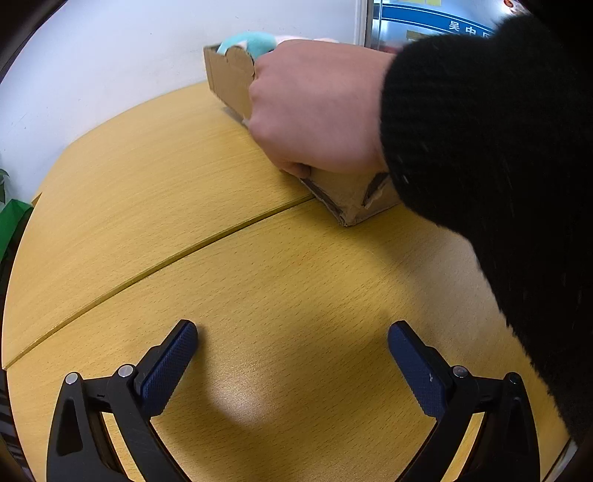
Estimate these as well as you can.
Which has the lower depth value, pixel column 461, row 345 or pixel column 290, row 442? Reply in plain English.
Checking pixel column 461, row 345 against pixel column 290, row 442, the one with less depth is pixel column 290, row 442.
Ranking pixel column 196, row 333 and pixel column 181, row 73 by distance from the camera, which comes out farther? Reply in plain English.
Ranking pixel column 196, row 333 and pixel column 181, row 73 by depth, the farther comes out as pixel column 181, row 73.
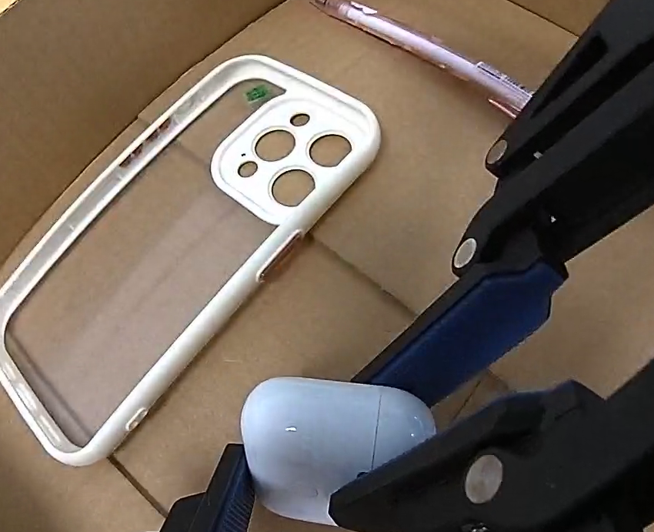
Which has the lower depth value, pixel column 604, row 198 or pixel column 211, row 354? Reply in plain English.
Checking pixel column 604, row 198 against pixel column 211, row 354, the one with less depth is pixel column 604, row 198.
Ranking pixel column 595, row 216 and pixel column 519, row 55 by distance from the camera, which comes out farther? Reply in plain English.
Ranking pixel column 595, row 216 and pixel column 519, row 55 by depth, the farther comes out as pixel column 519, row 55.
